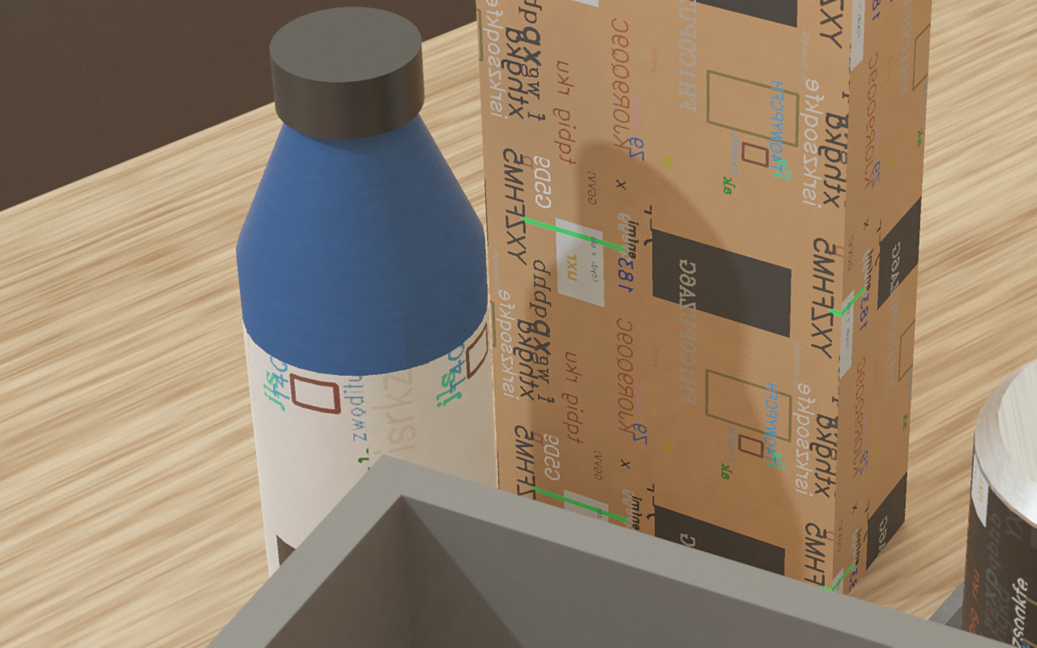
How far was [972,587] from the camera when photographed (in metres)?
0.546

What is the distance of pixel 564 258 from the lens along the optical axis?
0.664 m

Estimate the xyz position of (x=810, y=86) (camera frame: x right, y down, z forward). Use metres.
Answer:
(0.059, -0.048, 0.604)

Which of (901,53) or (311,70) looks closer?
(311,70)

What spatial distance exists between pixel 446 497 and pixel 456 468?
0.599 ft

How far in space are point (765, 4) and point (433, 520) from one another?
0.191m

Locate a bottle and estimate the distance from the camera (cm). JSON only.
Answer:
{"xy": [359, 279], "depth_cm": 59.4}

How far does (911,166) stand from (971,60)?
0.816ft

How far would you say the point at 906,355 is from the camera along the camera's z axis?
2.209 ft

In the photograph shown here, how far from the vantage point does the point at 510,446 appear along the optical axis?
705 mm

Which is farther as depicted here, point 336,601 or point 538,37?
point 538,37

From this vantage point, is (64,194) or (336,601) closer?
(336,601)

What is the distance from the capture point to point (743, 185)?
0.626 m

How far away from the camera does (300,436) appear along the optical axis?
24.32 inches

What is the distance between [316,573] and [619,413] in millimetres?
255

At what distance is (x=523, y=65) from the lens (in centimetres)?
64.1

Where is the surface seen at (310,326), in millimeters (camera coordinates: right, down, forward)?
(-42, 1, 599)

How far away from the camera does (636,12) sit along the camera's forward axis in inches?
24.32
